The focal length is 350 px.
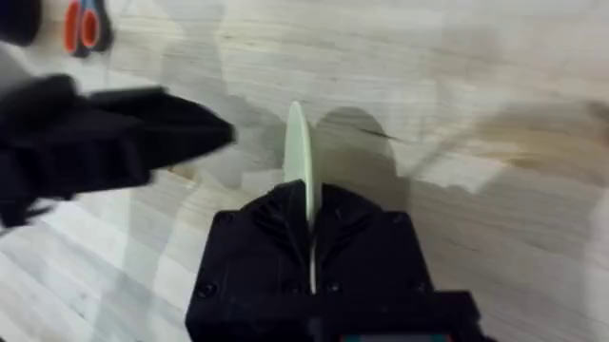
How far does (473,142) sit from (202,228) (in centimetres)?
25.9

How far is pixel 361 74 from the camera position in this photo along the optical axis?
26.8cm

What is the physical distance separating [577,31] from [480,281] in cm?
16.6

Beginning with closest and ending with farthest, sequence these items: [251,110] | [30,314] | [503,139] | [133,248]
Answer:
[503,139] < [251,110] < [133,248] < [30,314]

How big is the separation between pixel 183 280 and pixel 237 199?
114mm

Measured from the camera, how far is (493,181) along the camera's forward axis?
0.750ft

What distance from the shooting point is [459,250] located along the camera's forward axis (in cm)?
24.0

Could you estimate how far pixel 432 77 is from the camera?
9.59 inches

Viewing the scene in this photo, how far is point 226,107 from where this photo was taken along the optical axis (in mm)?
332

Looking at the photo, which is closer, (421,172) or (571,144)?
(571,144)

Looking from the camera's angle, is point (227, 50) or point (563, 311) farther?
point (227, 50)

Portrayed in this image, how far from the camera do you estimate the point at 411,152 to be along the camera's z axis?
252 millimetres

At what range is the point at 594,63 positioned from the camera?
201 mm

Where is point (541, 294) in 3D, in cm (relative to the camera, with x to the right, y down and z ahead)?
(14.7, 8.2, 21.9)

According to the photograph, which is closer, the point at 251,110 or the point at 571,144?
the point at 571,144

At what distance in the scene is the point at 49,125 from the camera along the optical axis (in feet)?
0.601

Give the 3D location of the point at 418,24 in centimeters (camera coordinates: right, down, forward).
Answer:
(7.7, -10.1, 24.6)

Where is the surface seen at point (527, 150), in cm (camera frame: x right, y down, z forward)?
(13.8, -1.0, 21.9)

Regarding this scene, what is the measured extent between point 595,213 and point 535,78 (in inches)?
3.46

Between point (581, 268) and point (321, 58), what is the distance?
0.227m

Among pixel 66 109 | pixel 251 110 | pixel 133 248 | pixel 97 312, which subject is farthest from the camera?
pixel 97 312

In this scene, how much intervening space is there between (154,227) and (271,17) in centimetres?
25.3

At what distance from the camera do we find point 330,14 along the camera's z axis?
0.913 feet
